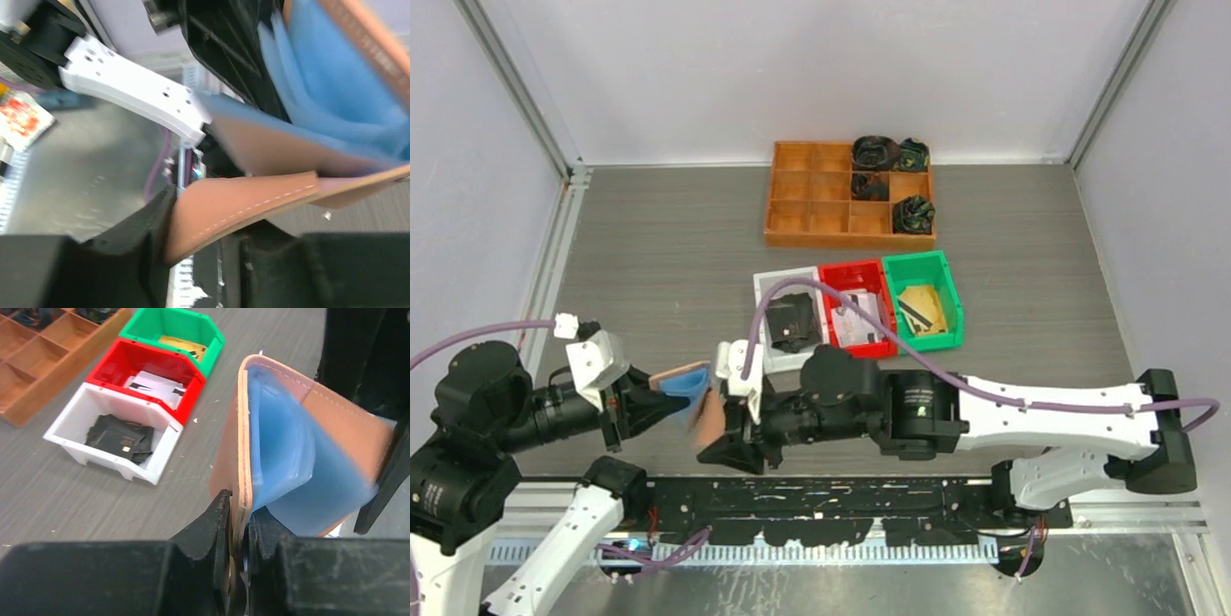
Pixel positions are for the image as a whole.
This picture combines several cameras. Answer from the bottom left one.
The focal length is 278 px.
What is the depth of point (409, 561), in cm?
3.3
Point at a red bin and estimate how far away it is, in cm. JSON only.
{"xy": [114, 362], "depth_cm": 52.6}
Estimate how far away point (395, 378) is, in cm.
12.9
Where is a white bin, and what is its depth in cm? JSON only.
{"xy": [108, 457], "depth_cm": 41.8}
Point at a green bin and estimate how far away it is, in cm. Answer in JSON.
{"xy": [211, 356], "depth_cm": 57.5}
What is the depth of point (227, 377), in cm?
60.2
